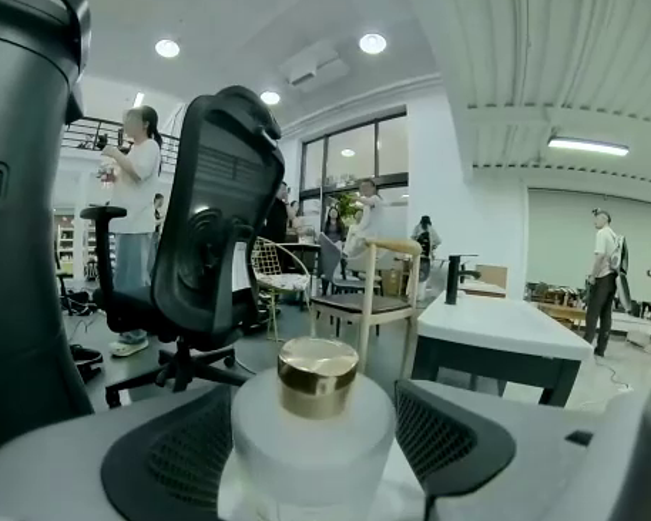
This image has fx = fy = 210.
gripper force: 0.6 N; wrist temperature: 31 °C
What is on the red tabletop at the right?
The tabletop at the right is white, not red, and a dark upright object stands on it.
How far does the camera sit from point (x=385, y=133) (metres)?
That's 4.96 meters.
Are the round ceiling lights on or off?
Switched on
Depth of the black office chair at (x=211, y=241) from the viewer (metres)?
It's 0.61 meters away.
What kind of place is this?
It is a large indoor room with white walls, furnished with chairs and tables like an office or workshop.
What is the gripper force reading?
The gripper force reading is 0.6 N.
the depth at point (x=250, y=212) (metres)?
Depth: 0.73 meters.
